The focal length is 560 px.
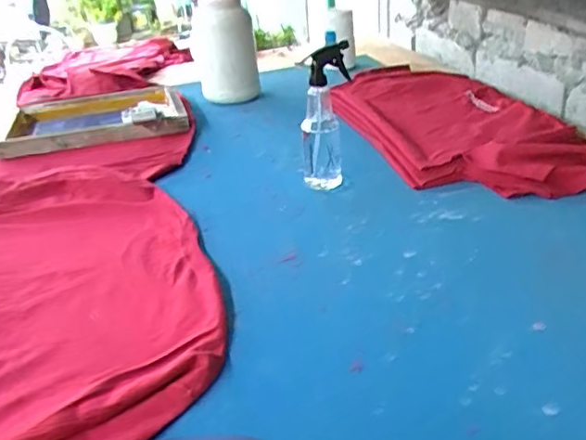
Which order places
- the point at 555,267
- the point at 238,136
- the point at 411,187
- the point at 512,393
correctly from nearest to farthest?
the point at 512,393 < the point at 555,267 < the point at 411,187 < the point at 238,136

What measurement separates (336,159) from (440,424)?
573mm

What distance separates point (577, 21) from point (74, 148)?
46.57 inches

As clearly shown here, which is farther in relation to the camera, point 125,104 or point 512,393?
point 125,104

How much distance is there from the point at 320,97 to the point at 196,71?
33.52 inches

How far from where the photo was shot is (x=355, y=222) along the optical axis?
0.89 m

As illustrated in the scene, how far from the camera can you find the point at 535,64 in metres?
1.46

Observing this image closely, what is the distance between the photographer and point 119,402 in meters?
0.59

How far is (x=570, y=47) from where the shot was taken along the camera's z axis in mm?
1336

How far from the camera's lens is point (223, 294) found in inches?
29.12

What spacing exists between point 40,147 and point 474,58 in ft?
4.15

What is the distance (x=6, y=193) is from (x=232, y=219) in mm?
397

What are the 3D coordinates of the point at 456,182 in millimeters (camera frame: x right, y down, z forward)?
(287, -66, 976)

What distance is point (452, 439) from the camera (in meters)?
0.53

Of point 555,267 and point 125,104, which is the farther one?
point 125,104

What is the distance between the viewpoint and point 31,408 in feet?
1.94

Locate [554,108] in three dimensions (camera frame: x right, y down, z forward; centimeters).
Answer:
(66.7, -28.6, 141.1)

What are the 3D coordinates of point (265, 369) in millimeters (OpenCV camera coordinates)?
(-30, 167, 633)

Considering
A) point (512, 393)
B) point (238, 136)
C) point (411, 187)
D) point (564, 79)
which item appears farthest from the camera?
point (564, 79)

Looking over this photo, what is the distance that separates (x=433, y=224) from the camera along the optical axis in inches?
34.35

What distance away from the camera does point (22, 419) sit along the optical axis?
22.83 inches

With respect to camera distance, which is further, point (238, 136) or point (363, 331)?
point (238, 136)

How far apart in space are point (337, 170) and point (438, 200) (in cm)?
19.1
